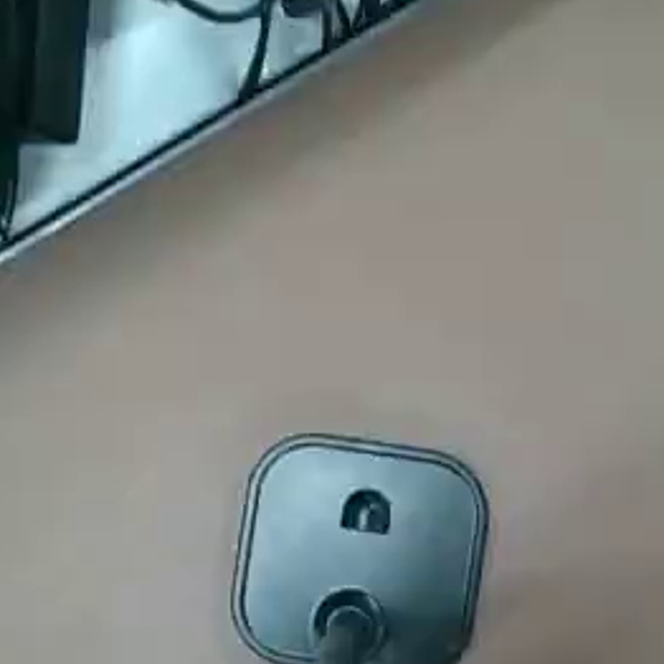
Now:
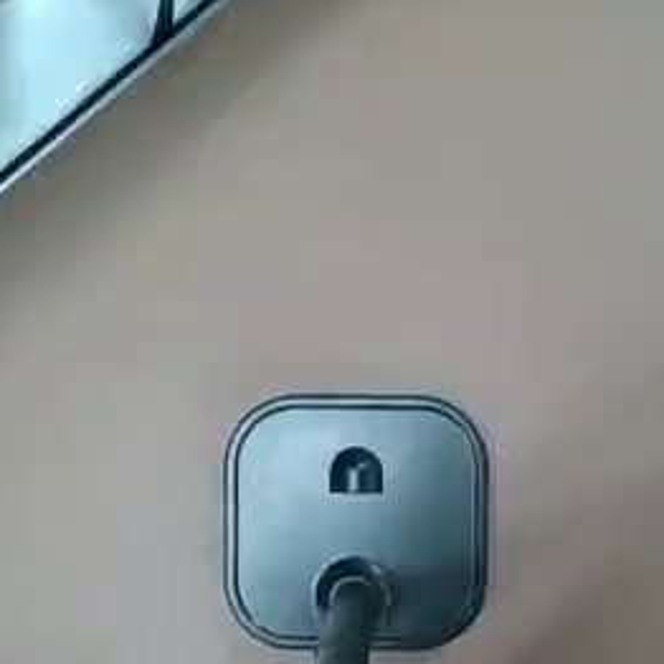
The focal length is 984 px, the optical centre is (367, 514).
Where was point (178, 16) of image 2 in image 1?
[263, 80]
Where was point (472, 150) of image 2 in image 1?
[512, 236]
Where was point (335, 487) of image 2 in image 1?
[346, 523]
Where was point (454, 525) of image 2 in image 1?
[451, 571]
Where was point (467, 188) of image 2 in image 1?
[503, 270]
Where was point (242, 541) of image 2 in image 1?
[253, 559]
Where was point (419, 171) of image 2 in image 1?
[462, 248]
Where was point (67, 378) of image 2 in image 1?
[115, 388]
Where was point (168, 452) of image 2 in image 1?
[197, 468]
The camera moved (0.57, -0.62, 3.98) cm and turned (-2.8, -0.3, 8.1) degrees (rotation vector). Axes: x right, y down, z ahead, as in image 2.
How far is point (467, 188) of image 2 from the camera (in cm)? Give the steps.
Same point in image 1: (503, 270)
Lens distortion: small
Corrected for the turn = (503, 270) rotated by (2.8, 0.3, -8.1) degrees = (470, 201)
Shift in y = 201 − 188 = 13 px
Pixels from centre = 201 − 514 = -313 px
Depth = (focal length × move down − pixels from centre × move ahead) / shift = (984 × (-0.62) − (-313) × 3.98) / 13 = (-610.08 − (-1245.74)) / 13 = 635.66 / 13 = 48.9 cm
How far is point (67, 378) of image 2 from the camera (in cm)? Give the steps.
Same point in image 1: (115, 388)
Lens distortion: small
Corrected for the turn = (115, 388) rotated by (2.8, 0.3, -8.1) degrees = (100, 376)
Shift in x = 100 − 67 = 33 px
Pixels from centre = 100 − 367 = -267 px
Depth = (focal length × move right − pixels from centre × move ahead) / shift = (984 × 0.57 − (-267) × 3.98) / 33 = (560.88 − (-1062.66)) / 33 = 1623.54 / 33 = 49.2 cm
